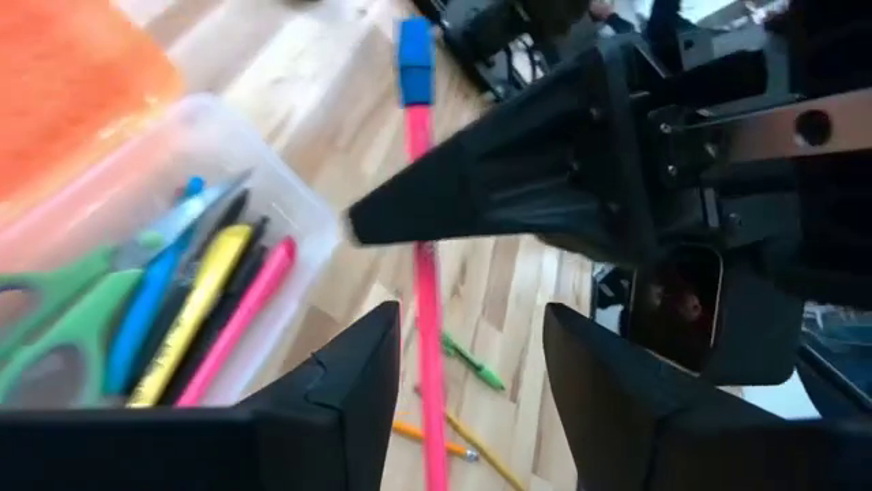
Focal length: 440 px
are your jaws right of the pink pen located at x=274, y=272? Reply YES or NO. YES
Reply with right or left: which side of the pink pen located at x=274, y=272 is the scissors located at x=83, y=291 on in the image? left
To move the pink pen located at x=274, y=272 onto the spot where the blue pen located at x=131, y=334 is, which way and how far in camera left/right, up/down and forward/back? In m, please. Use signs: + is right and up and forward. (-0.050, -0.030, -0.073)
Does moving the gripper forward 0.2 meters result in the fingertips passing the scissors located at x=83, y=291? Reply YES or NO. YES
